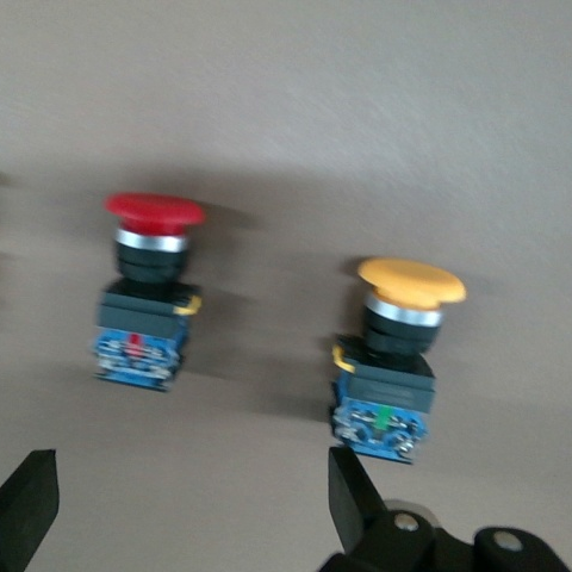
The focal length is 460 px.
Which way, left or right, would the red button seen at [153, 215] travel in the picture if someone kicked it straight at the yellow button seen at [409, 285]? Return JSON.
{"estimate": "right"}
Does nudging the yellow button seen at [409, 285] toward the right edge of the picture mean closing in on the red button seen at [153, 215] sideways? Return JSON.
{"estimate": "no"}
